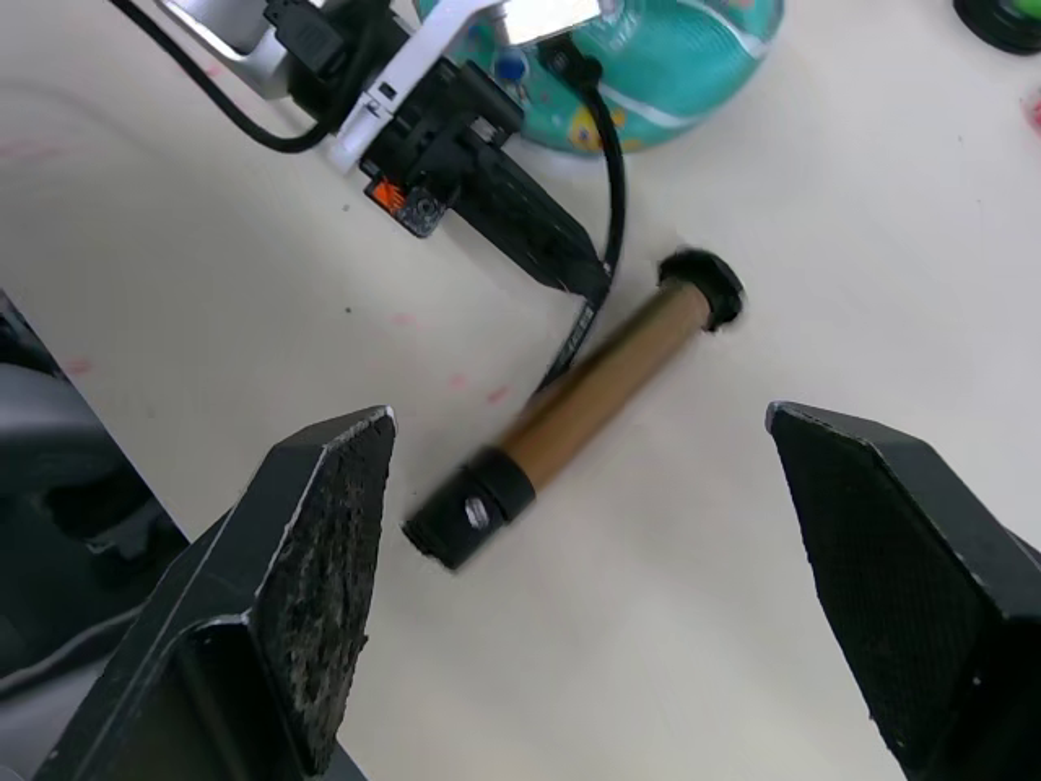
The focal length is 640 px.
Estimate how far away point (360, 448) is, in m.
0.086
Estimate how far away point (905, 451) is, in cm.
7.5
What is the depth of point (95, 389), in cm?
25.8
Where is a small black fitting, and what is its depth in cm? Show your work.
Pixel: (695, 267)
Endpoints: (675, 253), (736, 316)
Span in pixels = sqrt((736 - 675)^2 + (316 - 253)^2) = 88 px
Actual span: about 4.3 cm
Depth = focal length * actual span / span in pixels = 640 * 4.3 / 88 = 31.3 cm
